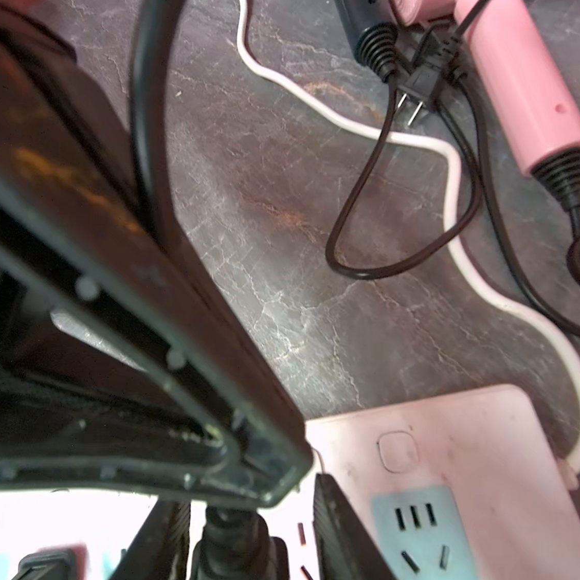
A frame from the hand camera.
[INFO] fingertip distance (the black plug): 2 cm
